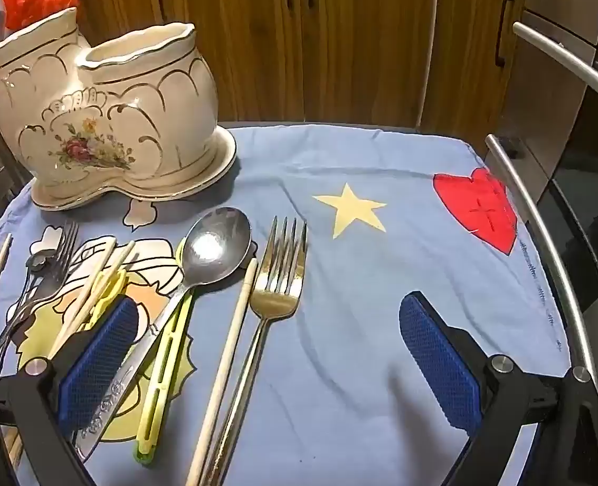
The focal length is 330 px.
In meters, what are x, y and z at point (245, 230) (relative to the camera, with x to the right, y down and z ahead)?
(-0.031, -0.007, 0.189)

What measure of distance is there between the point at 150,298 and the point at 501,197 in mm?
266

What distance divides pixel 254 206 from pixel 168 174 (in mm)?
63

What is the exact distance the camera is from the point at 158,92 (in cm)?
15.5

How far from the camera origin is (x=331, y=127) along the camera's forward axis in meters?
0.281

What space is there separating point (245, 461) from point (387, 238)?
150 millimetres

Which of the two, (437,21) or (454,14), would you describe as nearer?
(454,14)

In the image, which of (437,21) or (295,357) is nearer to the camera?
(295,357)

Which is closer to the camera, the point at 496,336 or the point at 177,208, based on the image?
the point at 496,336

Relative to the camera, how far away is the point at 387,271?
186 millimetres

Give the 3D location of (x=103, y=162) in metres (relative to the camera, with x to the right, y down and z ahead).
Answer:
(-0.134, -0.054, 0.190)

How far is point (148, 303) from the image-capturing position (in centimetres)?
17.5

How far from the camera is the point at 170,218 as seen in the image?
8.60 inches

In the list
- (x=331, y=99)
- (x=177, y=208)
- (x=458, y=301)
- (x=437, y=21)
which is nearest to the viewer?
(x=458, y=301)

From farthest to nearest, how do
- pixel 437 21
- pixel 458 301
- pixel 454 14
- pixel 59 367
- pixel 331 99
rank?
pixel 331 99 → pixel 437 21 → pixel 454 14 → pixel 458 301 → pixel 59 367

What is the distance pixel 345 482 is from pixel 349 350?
0.068m

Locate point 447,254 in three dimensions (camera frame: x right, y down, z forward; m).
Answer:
(0.095, 0.009, 0.193)

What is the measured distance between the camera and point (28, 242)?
0.653ft

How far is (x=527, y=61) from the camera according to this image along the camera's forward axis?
367 millimetres

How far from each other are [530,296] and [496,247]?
0.142 ft

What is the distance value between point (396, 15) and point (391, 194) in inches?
33.09

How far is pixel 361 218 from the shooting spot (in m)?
0.210

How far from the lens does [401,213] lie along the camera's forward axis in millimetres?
216
